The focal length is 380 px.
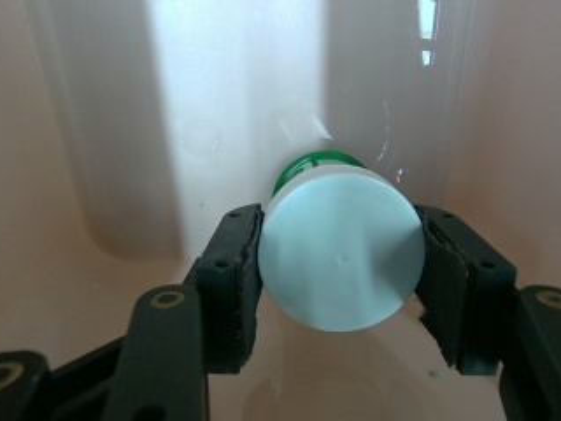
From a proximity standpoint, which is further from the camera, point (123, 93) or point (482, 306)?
point (123, 93)

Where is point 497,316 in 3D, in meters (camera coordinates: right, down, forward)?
(0.039, 0.019, 0.065)

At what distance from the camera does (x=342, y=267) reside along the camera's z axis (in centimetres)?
7.7

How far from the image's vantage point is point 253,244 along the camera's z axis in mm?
80

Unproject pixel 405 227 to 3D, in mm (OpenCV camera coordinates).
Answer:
(25, 3, 76)

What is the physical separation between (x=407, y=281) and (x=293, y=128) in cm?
7.9

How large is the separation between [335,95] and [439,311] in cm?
8.7

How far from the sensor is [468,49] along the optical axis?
131 mm

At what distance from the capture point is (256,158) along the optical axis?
5.63 inches

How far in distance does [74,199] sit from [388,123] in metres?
0.120

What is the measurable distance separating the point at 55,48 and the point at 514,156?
172 millimetres

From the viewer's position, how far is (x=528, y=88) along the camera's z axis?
0.138 m

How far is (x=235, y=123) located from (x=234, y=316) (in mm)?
84

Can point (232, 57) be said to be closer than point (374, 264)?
No

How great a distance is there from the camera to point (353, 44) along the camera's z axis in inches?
5.08

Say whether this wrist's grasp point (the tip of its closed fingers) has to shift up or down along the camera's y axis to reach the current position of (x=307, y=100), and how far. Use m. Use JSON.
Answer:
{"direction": "up", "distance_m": 0.046}

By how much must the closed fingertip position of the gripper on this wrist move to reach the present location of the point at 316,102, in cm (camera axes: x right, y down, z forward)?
(-0.2, -4.5, 2.4)

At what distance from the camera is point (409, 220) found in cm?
7.5

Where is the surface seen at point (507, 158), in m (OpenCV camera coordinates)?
(0.093, -0.021, 0.150)

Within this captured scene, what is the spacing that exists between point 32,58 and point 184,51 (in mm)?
48

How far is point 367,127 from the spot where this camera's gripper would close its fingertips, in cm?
5.0

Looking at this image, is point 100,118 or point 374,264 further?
point 100,118

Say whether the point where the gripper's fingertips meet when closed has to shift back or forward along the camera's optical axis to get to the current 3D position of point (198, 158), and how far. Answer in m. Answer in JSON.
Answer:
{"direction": "forward", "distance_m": 0.030}

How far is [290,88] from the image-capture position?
134mm

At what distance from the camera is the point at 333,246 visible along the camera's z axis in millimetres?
76
